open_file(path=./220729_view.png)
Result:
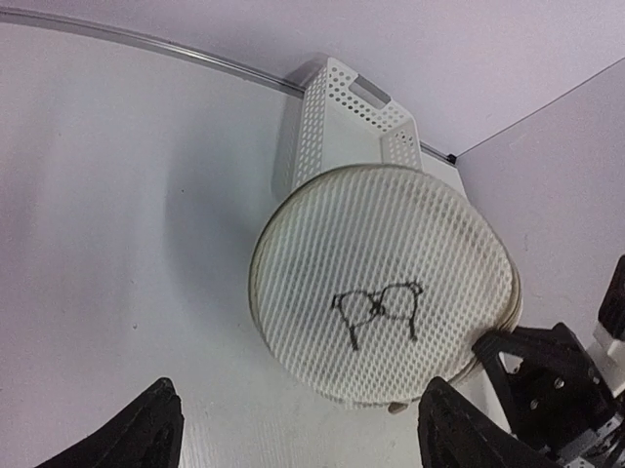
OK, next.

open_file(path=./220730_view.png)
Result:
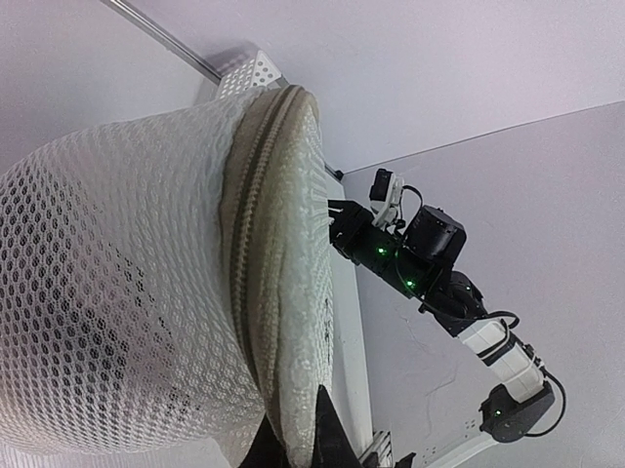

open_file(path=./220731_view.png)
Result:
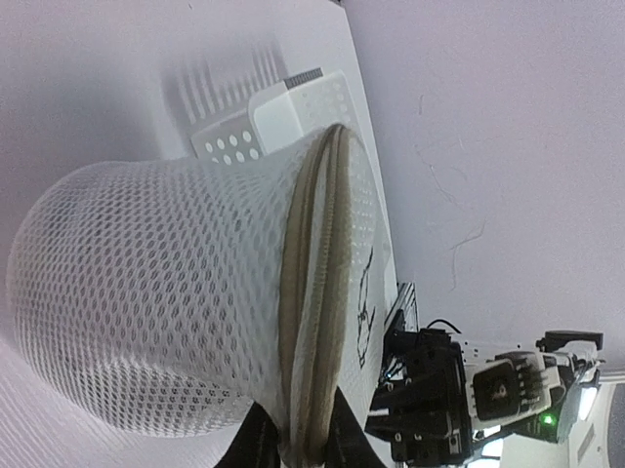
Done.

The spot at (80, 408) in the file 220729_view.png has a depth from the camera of 215 mm.
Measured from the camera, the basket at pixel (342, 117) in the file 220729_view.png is 586 mm away.
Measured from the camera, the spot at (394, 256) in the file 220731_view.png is 837 mm away.
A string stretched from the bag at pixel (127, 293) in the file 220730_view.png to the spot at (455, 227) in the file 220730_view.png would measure 381 mm.
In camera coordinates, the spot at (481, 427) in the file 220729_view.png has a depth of 62 mm.
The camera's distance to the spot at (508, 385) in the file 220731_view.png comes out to 157 mm.
